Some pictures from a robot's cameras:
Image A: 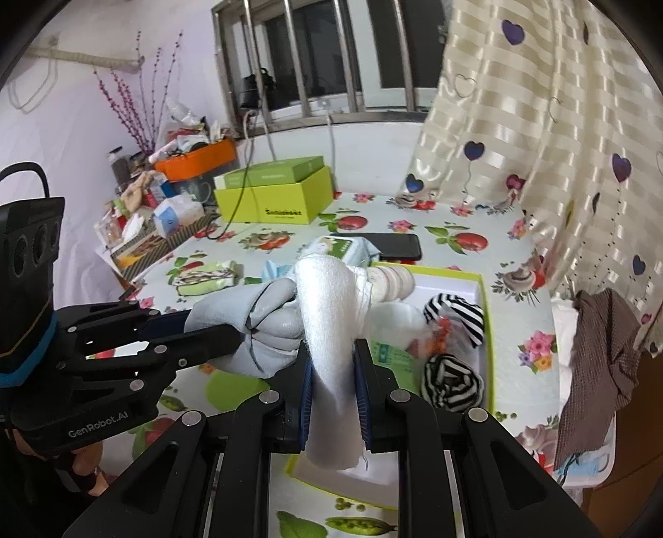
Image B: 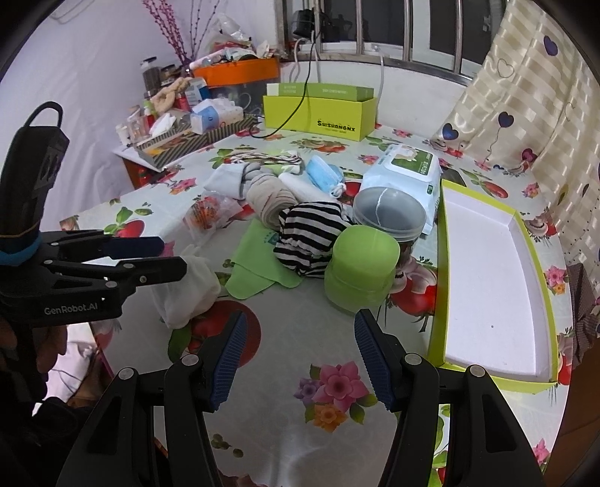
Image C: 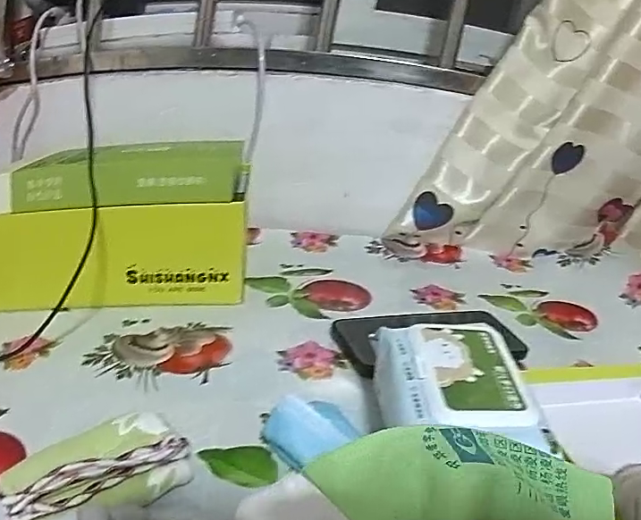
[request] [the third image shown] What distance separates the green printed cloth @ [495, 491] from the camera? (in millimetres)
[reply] 117 mm
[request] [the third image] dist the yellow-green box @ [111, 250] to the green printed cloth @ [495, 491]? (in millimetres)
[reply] 421 mm
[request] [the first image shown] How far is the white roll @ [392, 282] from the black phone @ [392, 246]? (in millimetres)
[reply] 157 mm
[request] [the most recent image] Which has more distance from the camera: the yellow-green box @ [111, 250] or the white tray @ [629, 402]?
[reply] the yellow-green box
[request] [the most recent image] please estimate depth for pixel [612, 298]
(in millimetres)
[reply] 564 mm
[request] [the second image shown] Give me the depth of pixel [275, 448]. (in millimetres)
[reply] 118 mm
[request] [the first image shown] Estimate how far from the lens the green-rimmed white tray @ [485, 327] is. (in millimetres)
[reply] 240 mm
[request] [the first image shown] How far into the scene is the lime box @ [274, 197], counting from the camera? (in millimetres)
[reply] 528 mm
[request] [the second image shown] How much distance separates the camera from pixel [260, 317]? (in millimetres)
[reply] 193 mm
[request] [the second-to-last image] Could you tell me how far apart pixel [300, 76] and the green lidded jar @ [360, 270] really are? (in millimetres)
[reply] 752 mm
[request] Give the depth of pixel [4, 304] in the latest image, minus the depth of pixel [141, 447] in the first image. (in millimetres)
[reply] 286 mm
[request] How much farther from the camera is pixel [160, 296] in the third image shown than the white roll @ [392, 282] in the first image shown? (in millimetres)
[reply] 214 mm
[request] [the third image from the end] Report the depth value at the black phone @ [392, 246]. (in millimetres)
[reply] 416 mm
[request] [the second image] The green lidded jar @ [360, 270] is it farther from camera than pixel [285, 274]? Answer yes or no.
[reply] no
